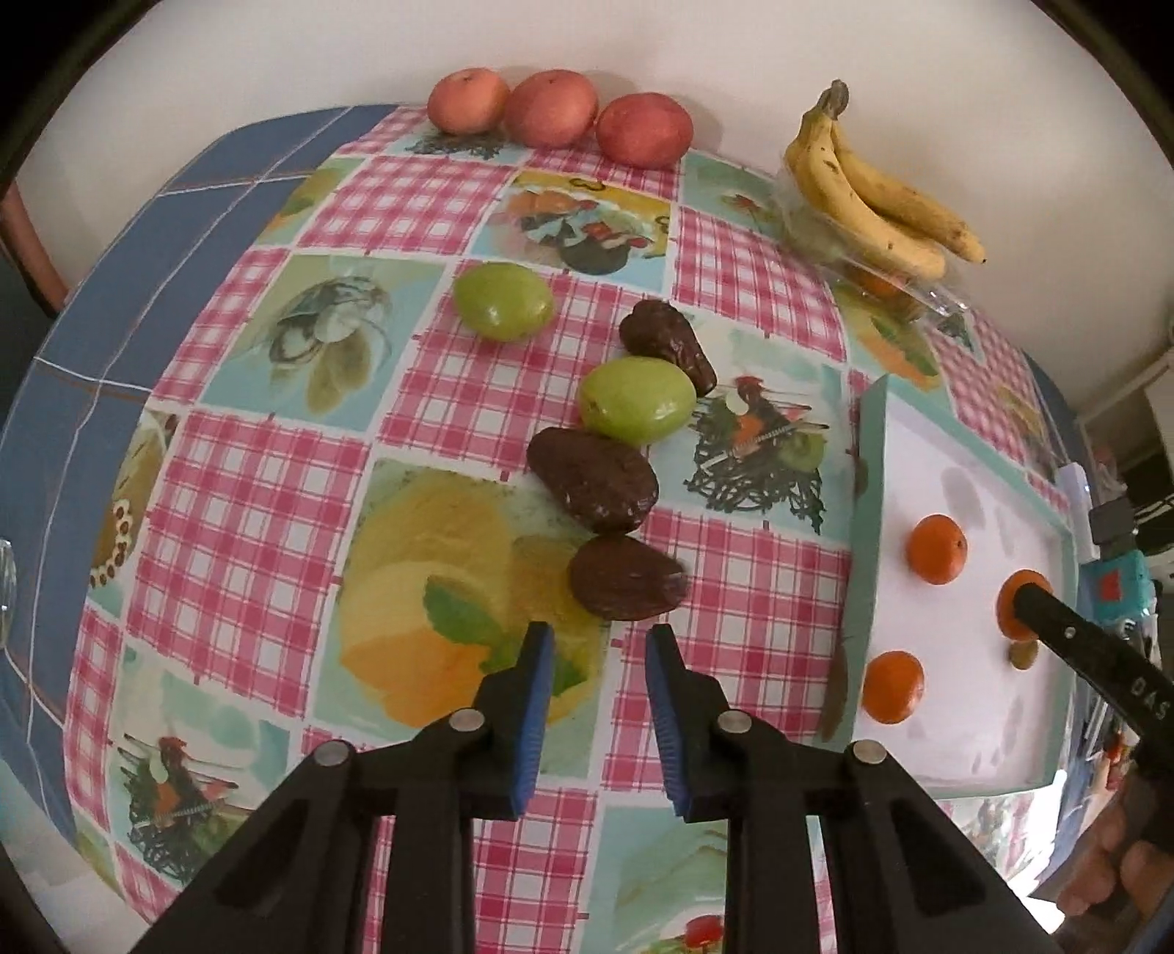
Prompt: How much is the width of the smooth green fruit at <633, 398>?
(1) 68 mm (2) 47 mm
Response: (2) 47 mm

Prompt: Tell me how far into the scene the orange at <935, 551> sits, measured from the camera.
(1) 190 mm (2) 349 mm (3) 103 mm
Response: (1) 190 mm

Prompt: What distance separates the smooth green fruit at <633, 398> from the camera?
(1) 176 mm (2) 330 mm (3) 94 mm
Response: (1) 176 mm

